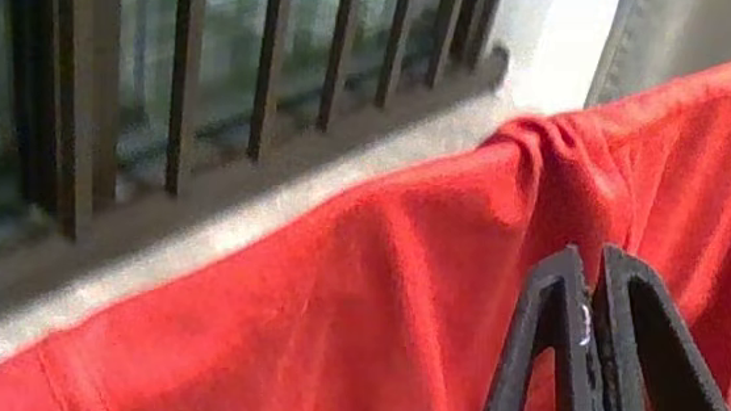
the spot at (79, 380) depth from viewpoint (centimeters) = 17.6
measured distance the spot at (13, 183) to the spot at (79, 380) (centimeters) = 78.3
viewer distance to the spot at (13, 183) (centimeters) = 90.6
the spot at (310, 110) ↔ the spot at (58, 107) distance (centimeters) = 39.9
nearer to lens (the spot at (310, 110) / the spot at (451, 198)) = spot at (451, 198)
